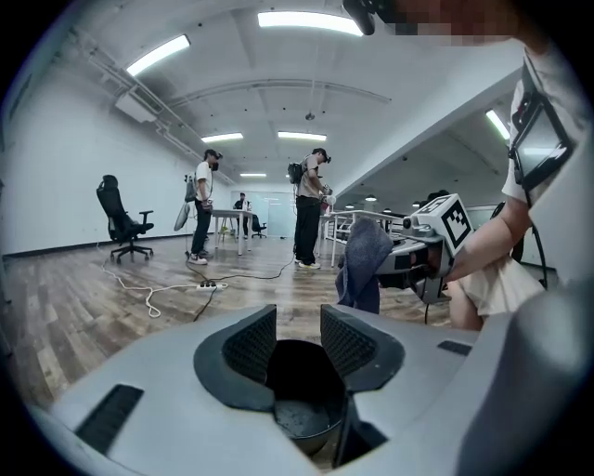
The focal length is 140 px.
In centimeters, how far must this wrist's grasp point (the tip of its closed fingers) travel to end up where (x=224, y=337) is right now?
6.9

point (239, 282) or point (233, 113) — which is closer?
point (239, 282)

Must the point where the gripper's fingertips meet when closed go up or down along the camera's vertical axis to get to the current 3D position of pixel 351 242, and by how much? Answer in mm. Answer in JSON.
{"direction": "up", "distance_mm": 47}

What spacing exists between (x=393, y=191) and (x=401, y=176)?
3.663 feet

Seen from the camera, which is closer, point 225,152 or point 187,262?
point 187,262

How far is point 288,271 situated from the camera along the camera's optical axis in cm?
163.1

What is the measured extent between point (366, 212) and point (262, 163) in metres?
4.486

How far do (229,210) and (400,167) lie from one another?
404.5cm

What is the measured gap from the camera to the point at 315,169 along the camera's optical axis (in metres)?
1.607

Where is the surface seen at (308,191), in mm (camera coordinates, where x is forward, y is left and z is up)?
(1620, -118, 556)

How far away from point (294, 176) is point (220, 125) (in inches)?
117.86

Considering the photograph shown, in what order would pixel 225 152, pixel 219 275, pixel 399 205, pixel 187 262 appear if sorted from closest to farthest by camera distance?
pixel 219 275
pixel 187 262
pixel 225 152
pixel 399 205

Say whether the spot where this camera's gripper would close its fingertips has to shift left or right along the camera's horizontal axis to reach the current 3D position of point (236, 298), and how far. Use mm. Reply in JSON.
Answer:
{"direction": "left", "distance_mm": 450}

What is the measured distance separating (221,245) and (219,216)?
33.23 inches

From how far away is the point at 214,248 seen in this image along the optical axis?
8.264 ft

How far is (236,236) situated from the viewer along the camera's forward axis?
4059mm

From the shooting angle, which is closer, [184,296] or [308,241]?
[184,296]

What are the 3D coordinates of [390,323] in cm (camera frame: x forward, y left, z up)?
(6.7, -5.5, -5.2)

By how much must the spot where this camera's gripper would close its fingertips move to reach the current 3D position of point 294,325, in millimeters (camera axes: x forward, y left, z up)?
(581, 30, -428)

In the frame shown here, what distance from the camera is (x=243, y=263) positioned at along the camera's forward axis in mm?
1787

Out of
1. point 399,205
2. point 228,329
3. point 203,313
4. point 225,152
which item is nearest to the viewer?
point 228,329

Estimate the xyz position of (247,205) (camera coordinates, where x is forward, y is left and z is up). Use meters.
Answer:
(2.345, 0.901, 0.556)

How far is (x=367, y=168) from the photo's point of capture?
306.5 cm

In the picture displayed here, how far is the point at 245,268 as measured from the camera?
161.0 cm

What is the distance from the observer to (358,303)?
0.181 m

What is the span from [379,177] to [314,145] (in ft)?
6.890

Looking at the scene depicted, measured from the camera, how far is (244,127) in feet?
9.540
